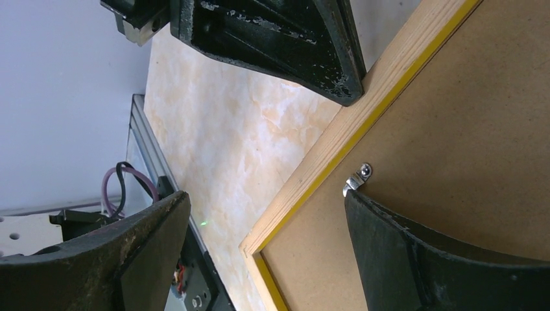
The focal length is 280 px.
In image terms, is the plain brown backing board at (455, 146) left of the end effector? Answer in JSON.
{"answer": false}
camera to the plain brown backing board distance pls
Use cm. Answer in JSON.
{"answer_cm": 11.1}
